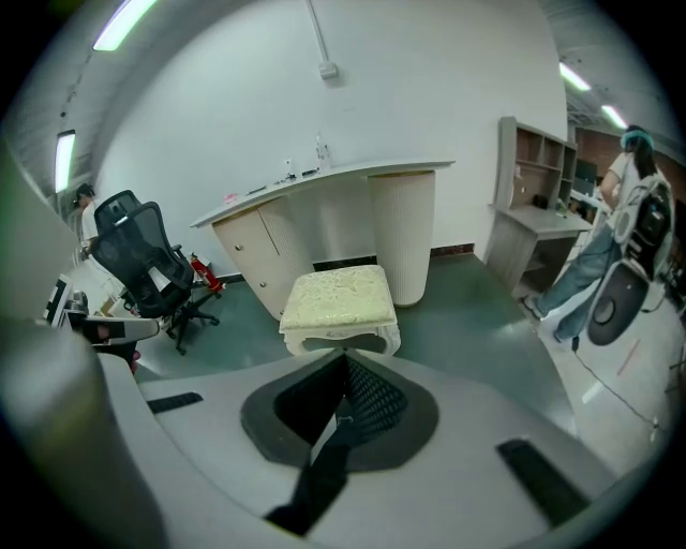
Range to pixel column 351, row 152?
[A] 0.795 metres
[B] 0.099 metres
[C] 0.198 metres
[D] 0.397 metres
A
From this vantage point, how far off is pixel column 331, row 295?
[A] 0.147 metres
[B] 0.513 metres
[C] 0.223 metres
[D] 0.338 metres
B
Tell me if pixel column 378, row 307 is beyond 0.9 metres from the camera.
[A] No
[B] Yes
A
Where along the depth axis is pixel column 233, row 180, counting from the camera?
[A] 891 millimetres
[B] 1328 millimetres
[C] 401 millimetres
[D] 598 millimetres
A
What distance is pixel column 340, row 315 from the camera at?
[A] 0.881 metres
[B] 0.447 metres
B
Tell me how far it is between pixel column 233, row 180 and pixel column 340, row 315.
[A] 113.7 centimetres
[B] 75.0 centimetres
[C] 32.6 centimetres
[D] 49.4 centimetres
A
